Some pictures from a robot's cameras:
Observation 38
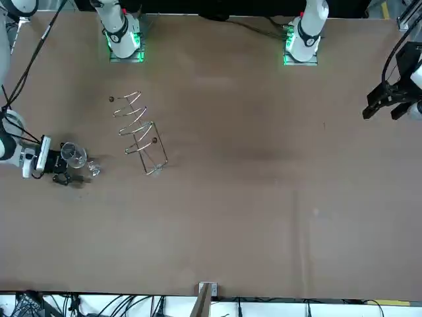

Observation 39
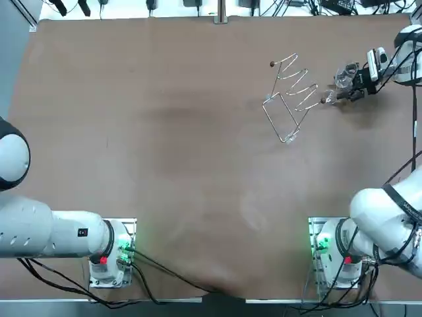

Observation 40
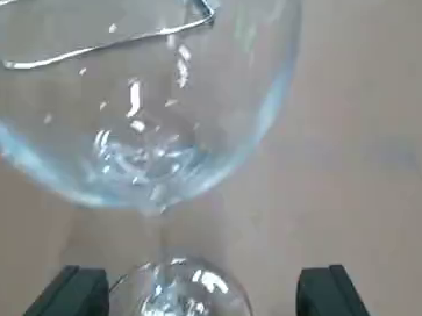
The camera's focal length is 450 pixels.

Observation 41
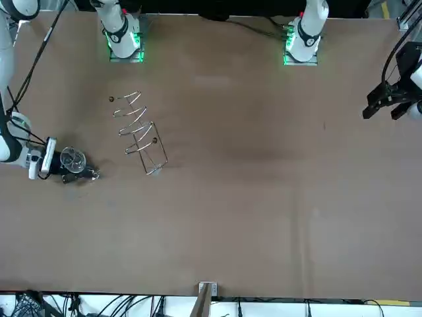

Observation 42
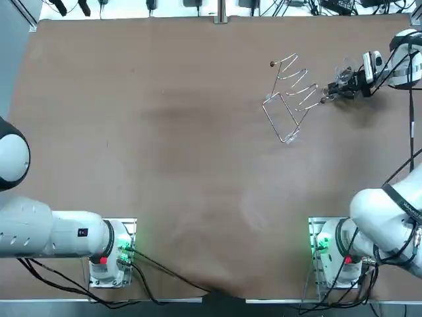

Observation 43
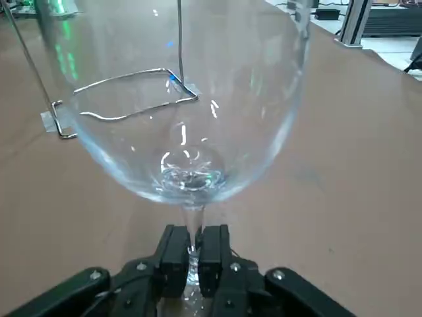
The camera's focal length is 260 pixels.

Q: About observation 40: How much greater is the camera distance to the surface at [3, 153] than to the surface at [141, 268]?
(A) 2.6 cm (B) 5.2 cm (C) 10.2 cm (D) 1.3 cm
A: B
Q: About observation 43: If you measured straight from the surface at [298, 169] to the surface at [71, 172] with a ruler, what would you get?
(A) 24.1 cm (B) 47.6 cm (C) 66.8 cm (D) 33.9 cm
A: A
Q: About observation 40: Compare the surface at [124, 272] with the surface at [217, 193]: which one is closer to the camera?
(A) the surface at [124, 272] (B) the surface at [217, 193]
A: A
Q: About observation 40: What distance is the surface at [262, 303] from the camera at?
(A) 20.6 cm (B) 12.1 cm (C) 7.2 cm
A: A
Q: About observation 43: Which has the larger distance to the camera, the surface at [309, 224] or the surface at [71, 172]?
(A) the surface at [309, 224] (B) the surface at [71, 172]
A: B
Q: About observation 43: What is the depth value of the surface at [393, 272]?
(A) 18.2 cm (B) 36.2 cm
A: A
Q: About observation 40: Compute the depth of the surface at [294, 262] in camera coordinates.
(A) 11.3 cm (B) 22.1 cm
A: B
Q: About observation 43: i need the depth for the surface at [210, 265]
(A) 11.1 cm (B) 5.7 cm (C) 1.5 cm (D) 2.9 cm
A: A
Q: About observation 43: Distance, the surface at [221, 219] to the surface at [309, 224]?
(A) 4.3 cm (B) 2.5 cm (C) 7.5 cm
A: C
